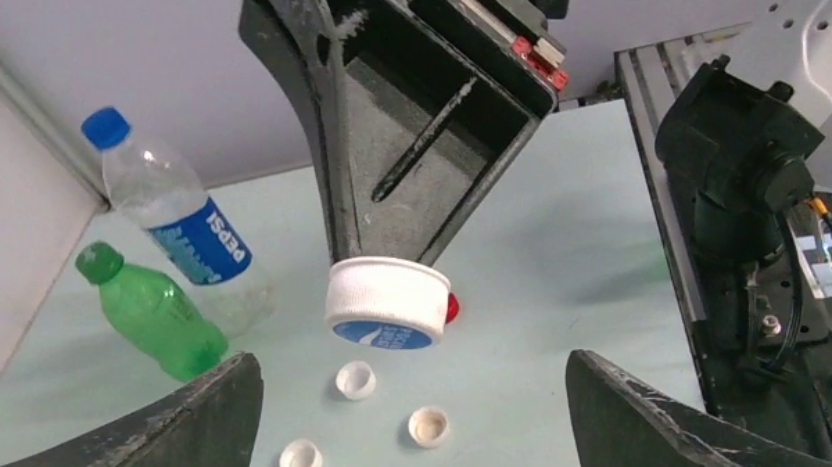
Measured horizontally, which side edge of the photo is a longer distance from the green cap at pixel (x=100, y=262): right or left? Answer in JSON.
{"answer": "right"}
Filling the blank in 'the white bottle cap at pixel (x=386, y=291) is to the ___ of the green bottle at pixel (x=150, y=311)', which word makes it false, right or left? Answer in JSON.
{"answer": "left"}
If a laser dot intended for the green cap at pixel (x=100, y=262) fell on the white bottle cap at pixel (x=386, y=291), would the dot be off to the left or right of where it should be? Answer in JSON.
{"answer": "right"}
